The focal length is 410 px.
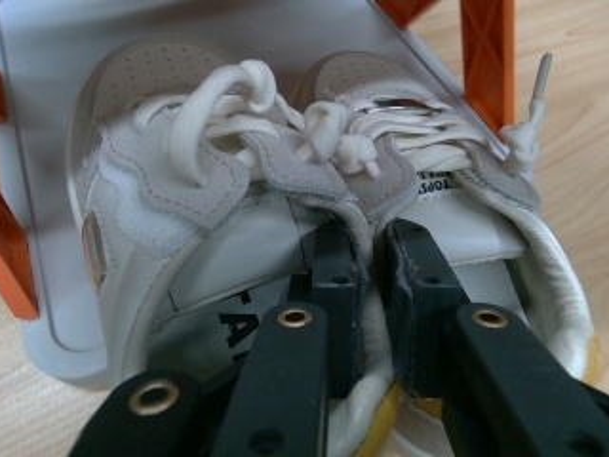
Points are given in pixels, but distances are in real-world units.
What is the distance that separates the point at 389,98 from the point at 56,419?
16.2cm

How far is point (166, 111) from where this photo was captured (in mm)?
94

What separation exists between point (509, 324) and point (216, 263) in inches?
2.09

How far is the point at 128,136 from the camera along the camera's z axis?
89mm

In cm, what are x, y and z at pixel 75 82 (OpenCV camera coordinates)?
(-12.6, -8.0, 23.3)

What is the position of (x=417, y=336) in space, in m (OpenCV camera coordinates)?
(0.020, 0.019, 0.073)

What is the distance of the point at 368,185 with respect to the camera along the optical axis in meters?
0.096

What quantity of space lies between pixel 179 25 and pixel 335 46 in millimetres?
100

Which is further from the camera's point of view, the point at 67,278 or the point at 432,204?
the point at 67,278

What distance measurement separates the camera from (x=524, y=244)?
0.107 m

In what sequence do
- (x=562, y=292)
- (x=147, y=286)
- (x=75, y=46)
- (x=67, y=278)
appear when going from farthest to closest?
(x=75, y=46) → (x=67, y=278) → (x=562, y=292) → (x=147, y=286)

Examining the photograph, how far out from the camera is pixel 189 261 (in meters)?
0.078

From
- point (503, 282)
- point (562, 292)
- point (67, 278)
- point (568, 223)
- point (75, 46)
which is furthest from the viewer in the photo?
point (75, 46)

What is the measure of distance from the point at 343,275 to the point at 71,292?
139mm

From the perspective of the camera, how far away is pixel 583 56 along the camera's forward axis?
28.0 centimetres

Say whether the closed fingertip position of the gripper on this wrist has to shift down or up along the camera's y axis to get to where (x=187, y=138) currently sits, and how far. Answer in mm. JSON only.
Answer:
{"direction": "up", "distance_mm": 23}

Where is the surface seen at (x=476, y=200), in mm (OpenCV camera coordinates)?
(47, -8, 111)

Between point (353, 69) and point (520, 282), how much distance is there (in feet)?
0.312

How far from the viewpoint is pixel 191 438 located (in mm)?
55

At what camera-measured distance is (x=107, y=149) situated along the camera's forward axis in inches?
3.46

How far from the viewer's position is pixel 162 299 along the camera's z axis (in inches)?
2.90

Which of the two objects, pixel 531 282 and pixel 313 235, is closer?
pixel 313 235

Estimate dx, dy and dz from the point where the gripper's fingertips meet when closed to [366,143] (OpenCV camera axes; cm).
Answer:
(-0.1, -2.8, -1.6)

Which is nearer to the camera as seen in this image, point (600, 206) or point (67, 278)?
point (67, 278)

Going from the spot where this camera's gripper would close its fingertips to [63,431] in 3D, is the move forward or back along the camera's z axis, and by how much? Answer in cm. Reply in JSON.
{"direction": "forward", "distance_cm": 4.1}

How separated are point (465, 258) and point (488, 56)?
14.9 cm

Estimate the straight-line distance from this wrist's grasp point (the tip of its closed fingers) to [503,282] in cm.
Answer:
4.6
